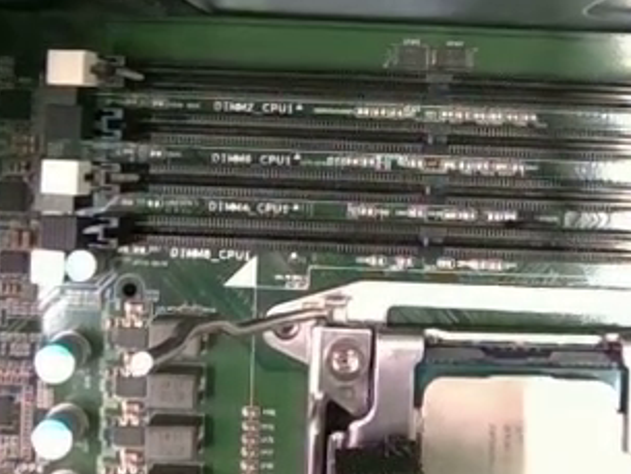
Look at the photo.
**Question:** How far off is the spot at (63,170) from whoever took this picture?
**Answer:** About 15.0 centimeters from the camera.

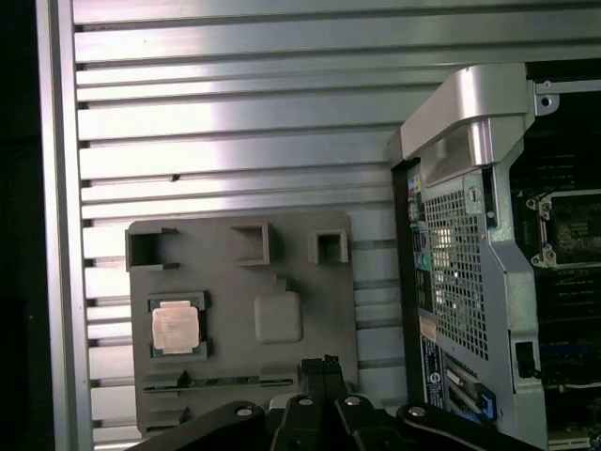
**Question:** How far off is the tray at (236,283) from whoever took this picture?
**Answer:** About 36.5 centimeters from the camera.

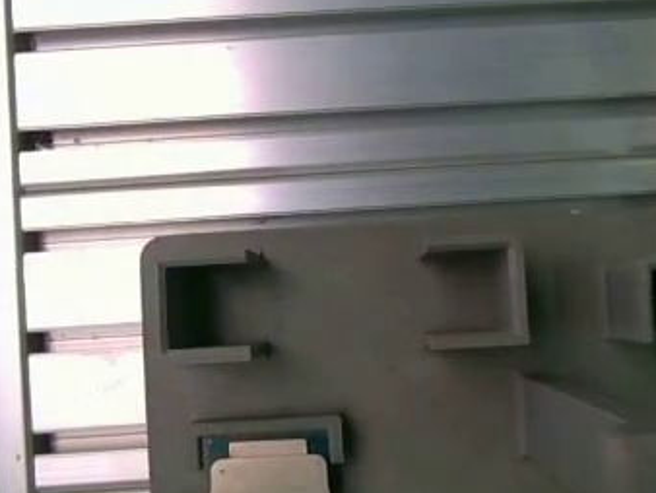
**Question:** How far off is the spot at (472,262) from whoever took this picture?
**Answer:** About 29.5 centimeters from the camera.

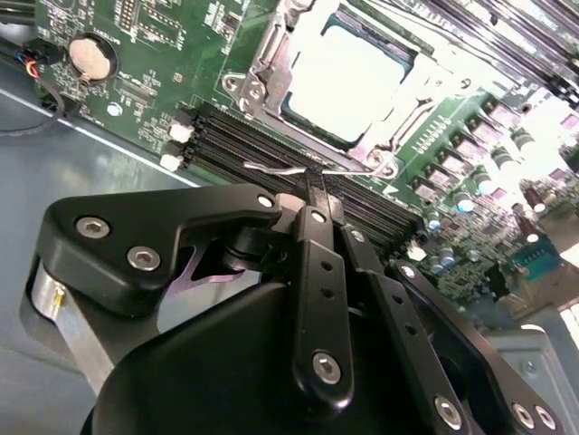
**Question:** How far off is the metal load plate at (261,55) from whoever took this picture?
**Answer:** About 16.1 centimeters from the camera.

